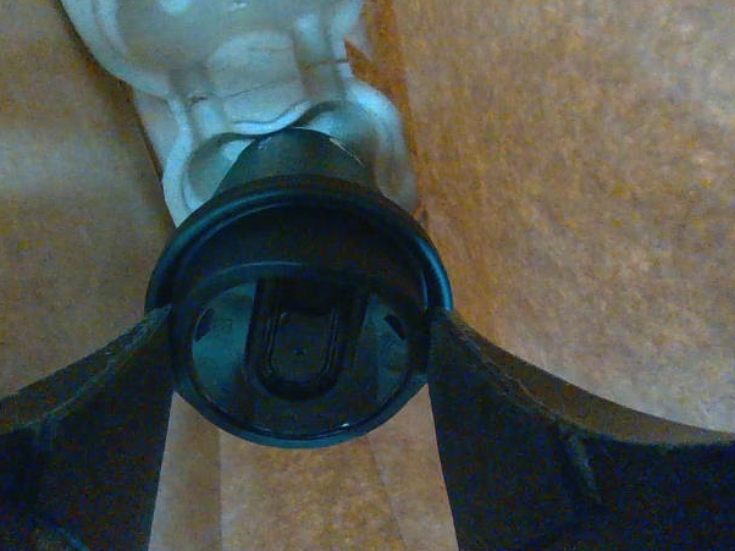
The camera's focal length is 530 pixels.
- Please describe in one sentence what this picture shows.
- Two dark gripper fingers hold a dark cup with a black lid above a brown surface, with a pale molded carrier behind it.
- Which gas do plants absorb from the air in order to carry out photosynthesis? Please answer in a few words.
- Carbon dioxide
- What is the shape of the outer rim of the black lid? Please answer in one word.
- Round
- Robot, how far are your fingertips from the takeout coffee cup at <300, 324>?
- It's 0.7 inches.
